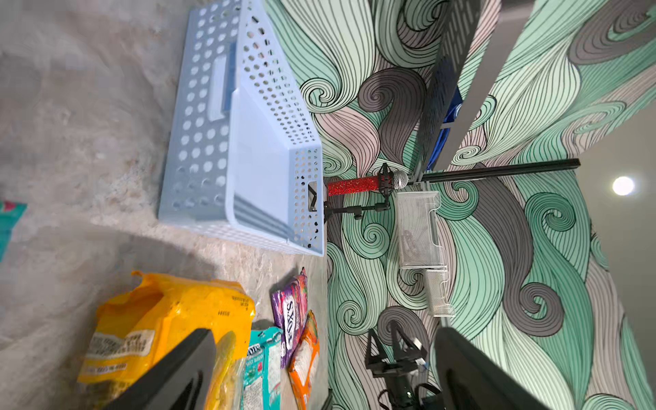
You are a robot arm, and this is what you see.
Prompt: Fingertips to the light blue basket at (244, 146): how far?
1. 32.1 centimetres
2. 63.3 centimetres
Response: 1

Prompt: Distance from the end of the fingers to the yellow bag at (149, 318), please.
1. 25.9 centimetres
2. 12.5 centimetres
3. 18.0 centimetres
4. 37.3 centimetres
Response: 2

Prompt: Is the separation between the purple candy bag at (288, 299) and the tool tip below 60 centimetres?
1. No
2. Yes
Response: 2

Prompt: Where's the teal candy bag at (267, 339) relative to you, gripper frame, all three ways?
1. right: 9.2 centimetres, up: 25.9 centimetres, forward: 18.2 centimetres
2. left: 9.2 centimetres, up: 25.9 centimetres, forward: 18.2 centimetres
3. right: 9.2 centimetres, down: 25.9 centimetres, forward: 18.2 centimetres
4. left: 9.2 centimetres, down: 25.9 centimetres, forward: 18.2 centimetres
Response: 4

